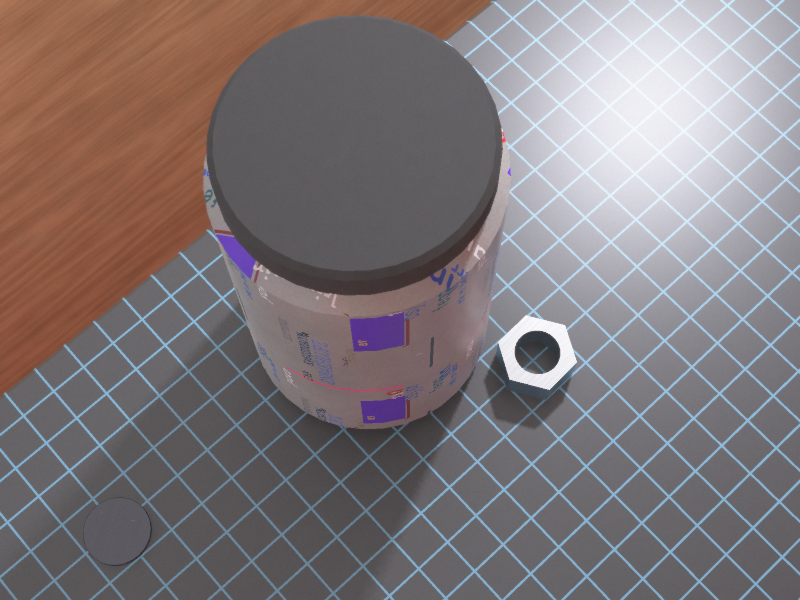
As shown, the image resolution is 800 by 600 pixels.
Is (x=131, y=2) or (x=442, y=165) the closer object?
(x=442, y=165)

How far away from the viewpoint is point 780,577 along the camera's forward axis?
1.500ft

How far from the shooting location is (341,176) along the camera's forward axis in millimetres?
349

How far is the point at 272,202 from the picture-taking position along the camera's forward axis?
0.347 meters

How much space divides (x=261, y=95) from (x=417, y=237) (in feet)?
0.199

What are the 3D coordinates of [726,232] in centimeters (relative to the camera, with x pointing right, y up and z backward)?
(12.7, 2.6, -50.4)

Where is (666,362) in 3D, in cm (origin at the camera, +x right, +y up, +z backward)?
(10.0, -2.3, -48.5)

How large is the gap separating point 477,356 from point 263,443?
0.085m

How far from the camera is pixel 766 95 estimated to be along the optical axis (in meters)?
0.524

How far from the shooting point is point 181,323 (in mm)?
492

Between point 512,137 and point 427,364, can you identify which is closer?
point 427,364

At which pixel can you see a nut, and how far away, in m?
(549, 339), 0.480 m

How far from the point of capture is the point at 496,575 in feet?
1.504

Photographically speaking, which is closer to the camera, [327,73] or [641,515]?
[327,73]

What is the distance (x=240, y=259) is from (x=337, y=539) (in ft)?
0.469

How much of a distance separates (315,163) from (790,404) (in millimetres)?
225

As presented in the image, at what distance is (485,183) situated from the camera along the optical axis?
34.8 centimetres

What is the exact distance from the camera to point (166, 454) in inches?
18.69
